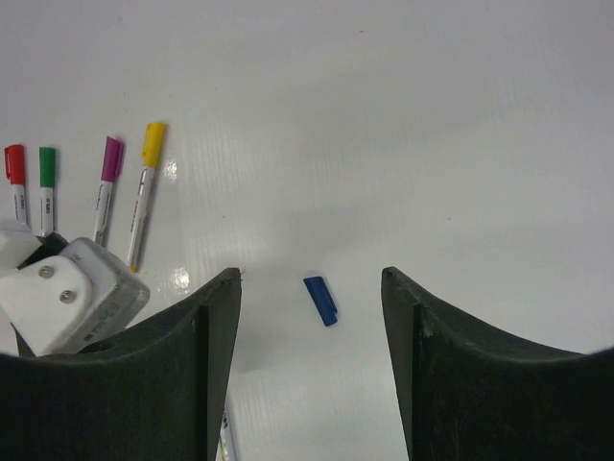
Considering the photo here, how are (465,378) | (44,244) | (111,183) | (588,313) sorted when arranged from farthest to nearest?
(111,183) > (588,313) > (44,244) > (465,378)

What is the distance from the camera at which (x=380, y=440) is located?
0.291 meters

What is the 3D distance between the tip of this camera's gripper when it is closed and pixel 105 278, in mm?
88

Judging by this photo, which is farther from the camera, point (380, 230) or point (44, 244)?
point (380, 230)

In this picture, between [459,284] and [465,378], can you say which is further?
[459,284]

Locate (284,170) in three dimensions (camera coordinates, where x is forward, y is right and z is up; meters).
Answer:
(0.313, -0.024, 0.054)

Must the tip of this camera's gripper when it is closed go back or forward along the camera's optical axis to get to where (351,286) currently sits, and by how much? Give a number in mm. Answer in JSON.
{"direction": "forward", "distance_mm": 149}

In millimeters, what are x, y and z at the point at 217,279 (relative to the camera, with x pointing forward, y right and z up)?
(128, -33, -15)

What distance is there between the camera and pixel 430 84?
28.3cm

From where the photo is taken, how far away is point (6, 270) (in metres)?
0.164

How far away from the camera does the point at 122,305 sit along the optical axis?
17.1 centimetres

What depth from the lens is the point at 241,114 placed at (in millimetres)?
324

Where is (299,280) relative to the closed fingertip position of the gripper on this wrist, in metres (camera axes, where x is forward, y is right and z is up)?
(0.159, -0.010, -0.021)

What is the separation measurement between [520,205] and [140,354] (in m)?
0.272

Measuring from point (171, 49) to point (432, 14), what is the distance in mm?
229

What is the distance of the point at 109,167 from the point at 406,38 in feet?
0.928

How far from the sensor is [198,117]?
0.335 m

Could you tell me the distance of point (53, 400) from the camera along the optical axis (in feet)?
0.156

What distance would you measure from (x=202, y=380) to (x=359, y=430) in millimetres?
239

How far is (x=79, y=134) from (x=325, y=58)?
0.834 ft

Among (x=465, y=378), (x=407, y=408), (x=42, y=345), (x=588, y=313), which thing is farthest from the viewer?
(x=588, y=313)

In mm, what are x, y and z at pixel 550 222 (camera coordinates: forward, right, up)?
(262, 166, 9)

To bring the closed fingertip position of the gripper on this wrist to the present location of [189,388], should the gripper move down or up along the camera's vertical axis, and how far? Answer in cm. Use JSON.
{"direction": "down", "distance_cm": 2.0}

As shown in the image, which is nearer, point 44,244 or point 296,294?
point 44,244

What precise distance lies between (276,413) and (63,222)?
0.279m

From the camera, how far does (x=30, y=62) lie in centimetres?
38.6

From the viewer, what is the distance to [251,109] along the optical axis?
32.2cm
